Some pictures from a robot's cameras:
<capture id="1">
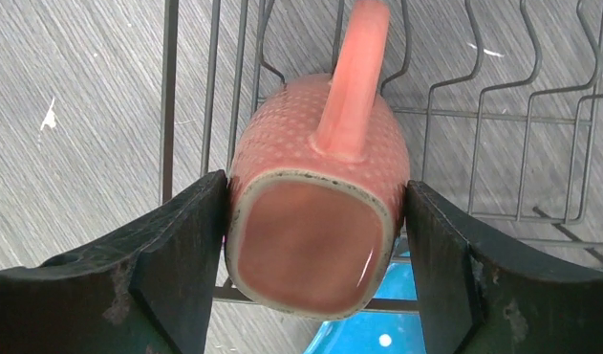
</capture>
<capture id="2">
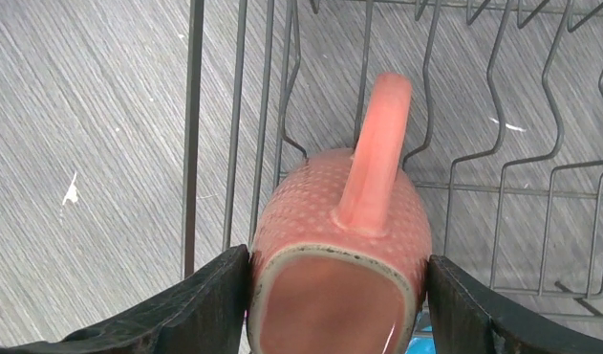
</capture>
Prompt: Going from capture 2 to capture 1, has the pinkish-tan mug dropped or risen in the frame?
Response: Risen.

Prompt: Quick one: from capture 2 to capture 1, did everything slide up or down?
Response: Up.

